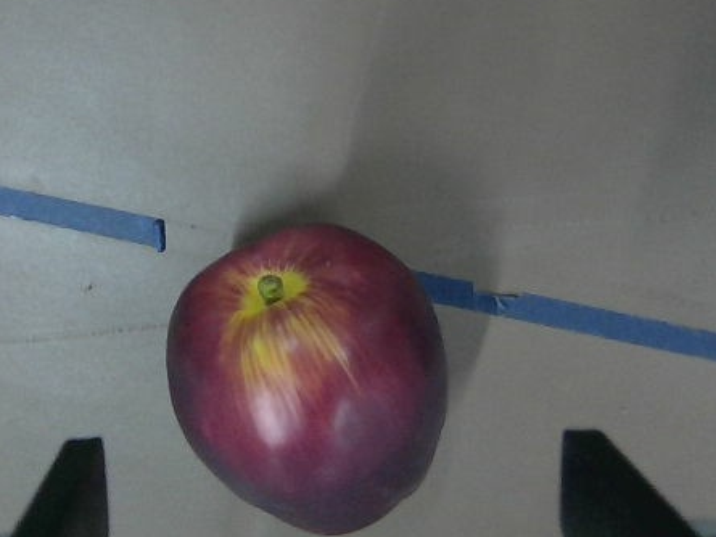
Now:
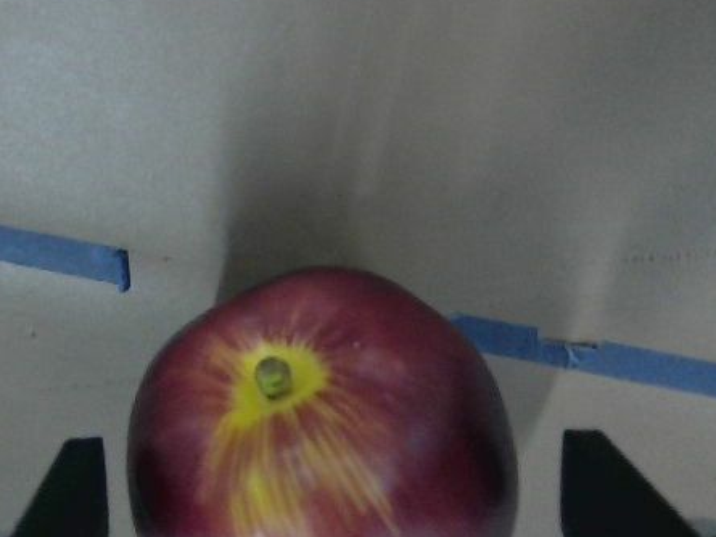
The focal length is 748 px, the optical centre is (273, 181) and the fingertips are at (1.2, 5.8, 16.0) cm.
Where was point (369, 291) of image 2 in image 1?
[339, 233]
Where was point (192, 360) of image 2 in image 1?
[213, 281]
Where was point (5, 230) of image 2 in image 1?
[74, 204]
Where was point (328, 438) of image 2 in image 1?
[307, 316]
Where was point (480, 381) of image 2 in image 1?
[417, 291]
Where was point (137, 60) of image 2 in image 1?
[176, 77]
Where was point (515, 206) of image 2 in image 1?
[451, 187]
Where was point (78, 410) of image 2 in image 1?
[121, 347]
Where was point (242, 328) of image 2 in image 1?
[249, 263]
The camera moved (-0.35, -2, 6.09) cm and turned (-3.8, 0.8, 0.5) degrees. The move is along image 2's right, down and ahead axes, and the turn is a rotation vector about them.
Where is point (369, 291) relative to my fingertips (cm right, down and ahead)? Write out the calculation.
Match in image 1: (339, 233)
Lens distortion: small
Corrected for the turn = (339, 233) rotated by (3.8, -0.8, -0.5) degrees = (329, 183)
Parallax in y = 183 - 291 = -108 px
Pixels from centre = 183 - 181 = 2 px
Depth = (focal length * move down - pixels from centre * move ahead) / parallax = (748 * (-2) - 2 * 6.09) / (-108) = (-1496 - 12.18) / (-108) = -1508.18 / (-108) = 14.0 cm
Right of the camera = (x - centre x) * depth / focal length = (369 - 273) * 14.0 / 748 = 1.8 cm
Down from the camera = (y - centre y) * depth / focal length = (291 - 181) * 14.0 / 748 = 2.1 cm
Offset = (right, down, depth) - fingertips = (1.8, 2.1, 14.0) - (1.2, 5.8, 16.0) = (0.6, -3.7, -2.0) cm
Is that point where the fingertips would close? no
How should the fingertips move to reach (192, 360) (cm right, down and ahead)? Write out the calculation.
Match in image 1: (213, 281)
Lens distortion: small
Corrected for the turn = (213, 281) rotated by (3.8, -0.8, -0.5) degrees = (204, 232)
Parallax in y = 232 - 360 = -128 px
Pixels from centre = 232 - 181 = 51 px
Depth = (focal length * move down - pixels from centre * move ahead) / parallax = (748 * (-2) - 51 * 6.09) / (-128) = (-1496 - 310.59) / (-128) = -1806.59 / (-128) = 14.1 cm
Right of the camera = (x - centre x) * depth / focal length = (192 - 273) * 14.1 / 748 = -1.5 cm
Down from the camera = (y - centre y) * depth / focal length = (360 - 181) * 14.1 / 748 = 3.4 cm
Offset = (right, down, depth) - fingertips = (-1.5, 3.4, 14.1) - (1.2, 5.8, 16.0) = (-2.7, -2.4, -1.9) cm
Is that point where the fingertips would close? no
